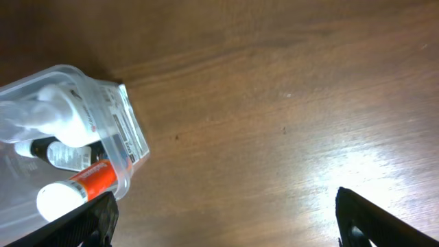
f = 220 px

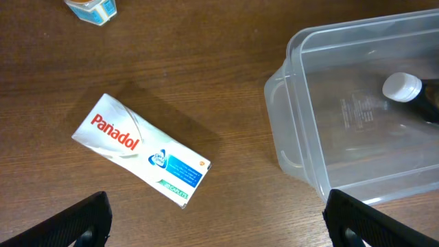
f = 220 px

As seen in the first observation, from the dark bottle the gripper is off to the right.
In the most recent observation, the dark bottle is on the right.
